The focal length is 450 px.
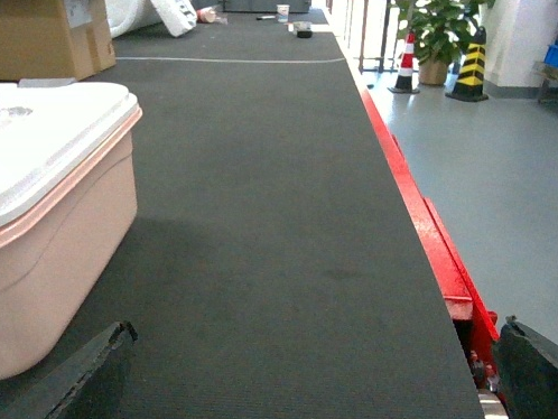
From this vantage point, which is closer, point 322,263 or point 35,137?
point 35,137

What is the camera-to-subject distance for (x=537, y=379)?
8.4cm

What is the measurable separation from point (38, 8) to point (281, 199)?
0.92 meters

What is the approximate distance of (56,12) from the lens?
1.13 meters

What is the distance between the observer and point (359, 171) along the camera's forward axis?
72.4 centimetres

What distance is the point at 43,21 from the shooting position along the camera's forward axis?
1.14 meters

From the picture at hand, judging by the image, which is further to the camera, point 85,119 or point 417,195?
point 417,195

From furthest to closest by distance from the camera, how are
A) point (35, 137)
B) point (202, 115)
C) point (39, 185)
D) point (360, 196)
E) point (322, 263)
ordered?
point (202, 115), point (360, 196), point (322, 263), point (35, 137), point (39, 185)

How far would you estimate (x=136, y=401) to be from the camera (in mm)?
334

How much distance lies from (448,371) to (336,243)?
0.20m

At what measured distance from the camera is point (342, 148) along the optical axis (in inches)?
32.15

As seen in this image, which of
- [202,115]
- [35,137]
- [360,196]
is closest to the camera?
[35,137]

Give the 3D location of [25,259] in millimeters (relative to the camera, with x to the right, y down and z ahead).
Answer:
(-175, 34, 303)

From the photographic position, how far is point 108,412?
0.09m

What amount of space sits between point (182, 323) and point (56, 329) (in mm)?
105

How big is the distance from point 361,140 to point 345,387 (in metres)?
0.58

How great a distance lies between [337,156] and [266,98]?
15.38 inches

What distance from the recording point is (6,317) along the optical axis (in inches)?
11.93

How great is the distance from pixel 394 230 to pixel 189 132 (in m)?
0.49

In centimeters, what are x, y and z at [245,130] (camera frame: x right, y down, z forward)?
(-6.7, -15.7, 90.0)

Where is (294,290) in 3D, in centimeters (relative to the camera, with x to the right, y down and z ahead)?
(1.5, 8.3, 45.1)

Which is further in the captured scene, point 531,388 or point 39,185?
point 39,185

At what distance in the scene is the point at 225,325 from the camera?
0.40 meters
